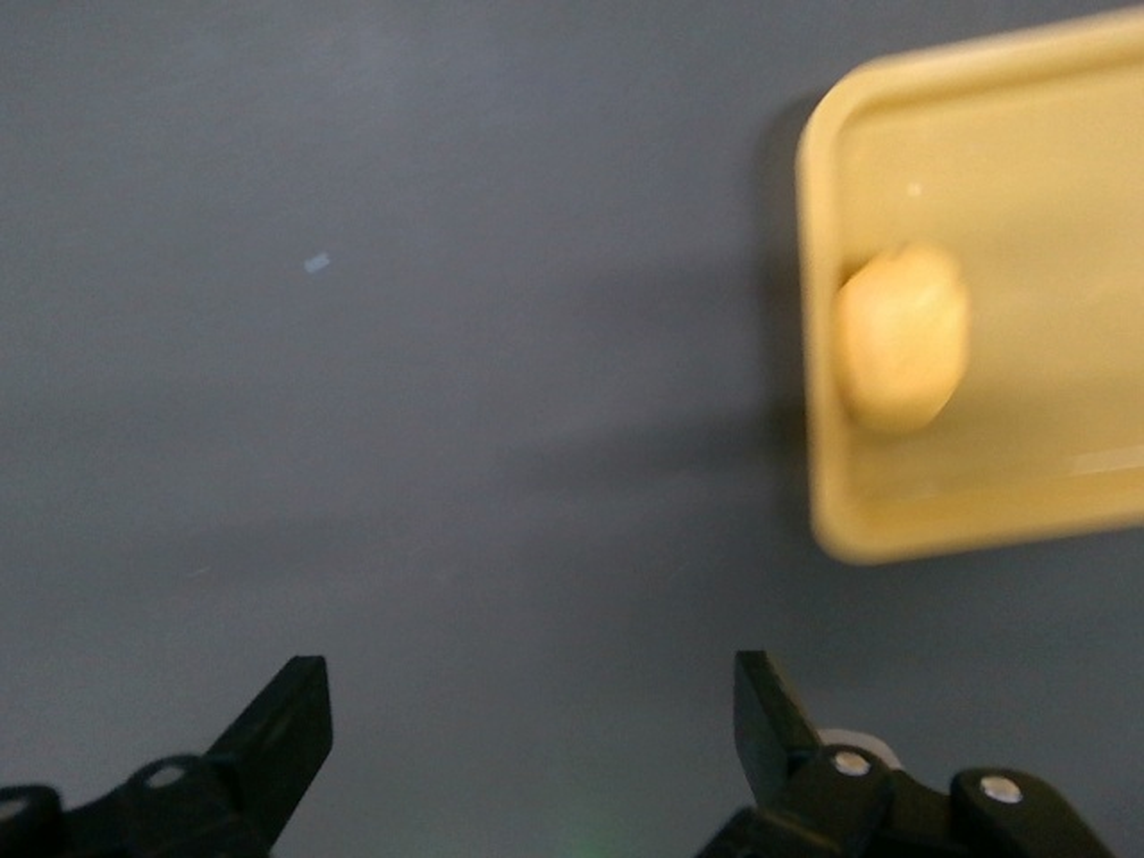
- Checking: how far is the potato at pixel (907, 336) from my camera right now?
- 33.3 centimetres.
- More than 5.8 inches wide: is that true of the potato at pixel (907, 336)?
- No.
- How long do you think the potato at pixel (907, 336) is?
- 9.4 centimetres.
